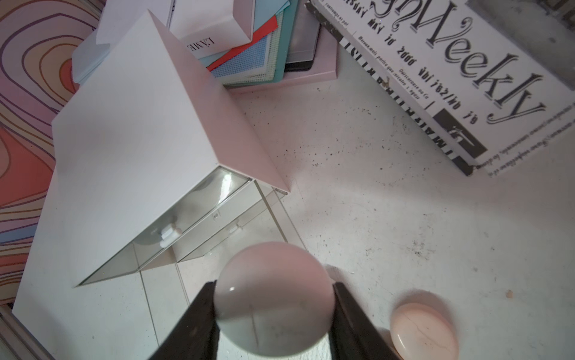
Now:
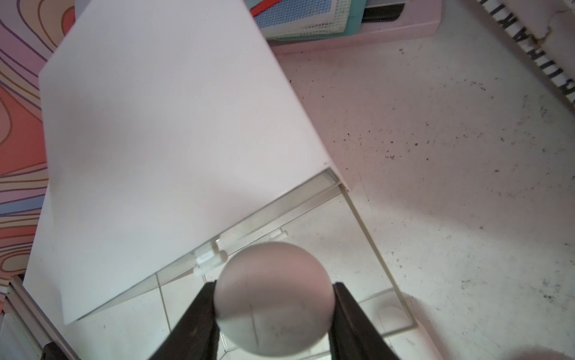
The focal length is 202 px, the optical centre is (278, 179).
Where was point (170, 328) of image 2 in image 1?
[152, 327]
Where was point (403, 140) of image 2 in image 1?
[323, 152]
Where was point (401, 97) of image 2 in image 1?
[320, 121]
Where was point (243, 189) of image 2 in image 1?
[180, 182]
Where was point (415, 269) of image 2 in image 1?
[336, 246]
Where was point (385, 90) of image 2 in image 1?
[309, 117]
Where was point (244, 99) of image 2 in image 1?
[181, 133]
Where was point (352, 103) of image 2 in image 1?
[288, 127]
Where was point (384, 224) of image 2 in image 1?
[314, 215]
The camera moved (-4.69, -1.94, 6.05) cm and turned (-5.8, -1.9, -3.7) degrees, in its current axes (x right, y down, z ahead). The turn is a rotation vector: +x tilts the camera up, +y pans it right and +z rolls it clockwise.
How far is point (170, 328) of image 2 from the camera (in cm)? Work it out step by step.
Match in image 1: (152, 327)
Lens distortion: small, but non-square pixels can throw off triangulation
Depth by eye ≈ 26.2 cm
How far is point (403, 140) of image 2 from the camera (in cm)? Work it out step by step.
Match in image 1: (323, 152)
Lens distortion: small
With the camera's turn undone = (323, 152) rotated by (5.8, 1.9, 3.7) degrees = (333, 134)
Shift in x = 333 - 403 = -70 px
Pixels from centre = 333 - 278 = 55 px
Depth = (focal length · move right - pixels from centre · move ahead) / shift = (202 · (-4.69) - 55 · 6.05) / (-70) = (-947.38 - 332.75) / (-70) = -1280.13 / (-70) = 18.3 cm
